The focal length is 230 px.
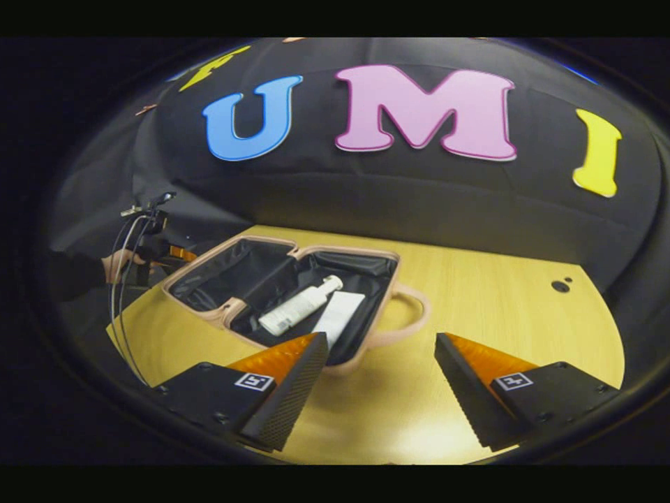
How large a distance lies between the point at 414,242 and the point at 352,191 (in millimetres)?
216

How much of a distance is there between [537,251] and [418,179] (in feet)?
1.243

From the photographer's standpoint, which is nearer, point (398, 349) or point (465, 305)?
point (398, 349)

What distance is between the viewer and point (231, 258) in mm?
512

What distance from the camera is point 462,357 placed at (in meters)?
0.097

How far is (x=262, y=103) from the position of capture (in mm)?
410

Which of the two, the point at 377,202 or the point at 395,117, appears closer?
the point at 395,117

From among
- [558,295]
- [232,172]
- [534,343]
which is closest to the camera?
[534,343]

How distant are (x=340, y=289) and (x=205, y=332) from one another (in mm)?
301

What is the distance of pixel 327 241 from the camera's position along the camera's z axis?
0.607 metres

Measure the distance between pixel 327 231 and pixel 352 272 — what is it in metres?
0.212

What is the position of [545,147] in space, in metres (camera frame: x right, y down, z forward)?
(0.399, -0.250, 0.243)

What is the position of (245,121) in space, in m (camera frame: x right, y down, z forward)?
(-0.253, -0.375, 0.454)

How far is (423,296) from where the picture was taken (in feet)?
1.105

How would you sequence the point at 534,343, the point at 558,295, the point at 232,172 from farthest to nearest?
the point at 232,172 > the point at 558,295 > the point at 534,343

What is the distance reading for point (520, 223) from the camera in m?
0.375

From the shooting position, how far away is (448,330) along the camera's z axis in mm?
314

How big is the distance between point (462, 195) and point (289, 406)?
1.598 ft

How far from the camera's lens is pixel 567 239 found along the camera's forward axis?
32.5 cm

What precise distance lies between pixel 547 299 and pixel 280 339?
1.797 ft

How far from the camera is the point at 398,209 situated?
0.493 metres

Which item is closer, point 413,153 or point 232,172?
point 413,153

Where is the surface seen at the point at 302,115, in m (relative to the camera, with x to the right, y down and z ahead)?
(-0.089, -0.341, 0.411)
